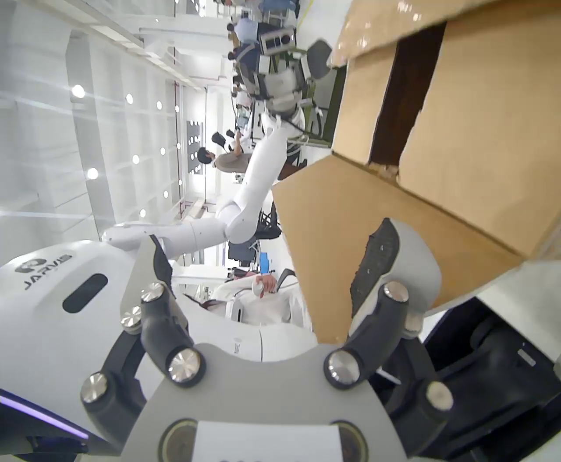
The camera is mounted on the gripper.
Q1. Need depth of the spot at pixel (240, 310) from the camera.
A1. 94.8 centimeters

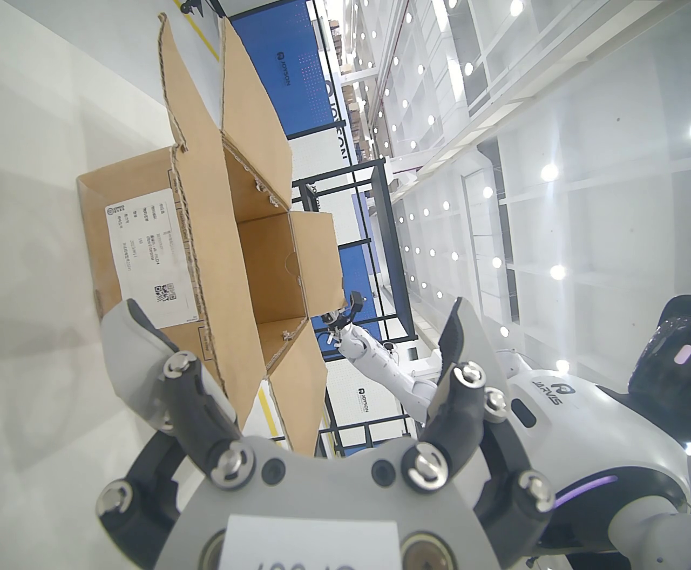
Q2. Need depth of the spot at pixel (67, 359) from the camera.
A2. 20.4 centimeters

